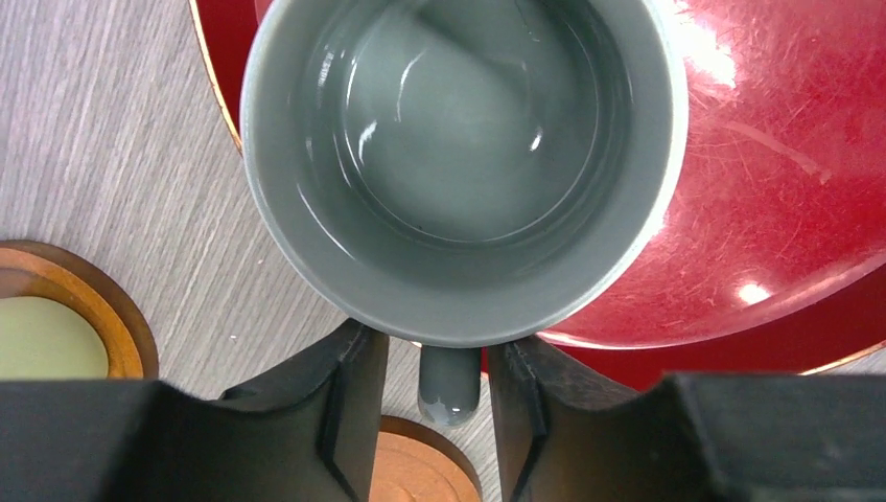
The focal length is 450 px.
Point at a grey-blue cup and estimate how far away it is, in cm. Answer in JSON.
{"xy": [463, 126], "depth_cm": 12.7}
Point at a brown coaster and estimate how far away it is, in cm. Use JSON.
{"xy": [44, 272], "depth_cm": 20.1}
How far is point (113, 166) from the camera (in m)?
0.19
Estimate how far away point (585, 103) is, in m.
0.11
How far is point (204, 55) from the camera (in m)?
0.15
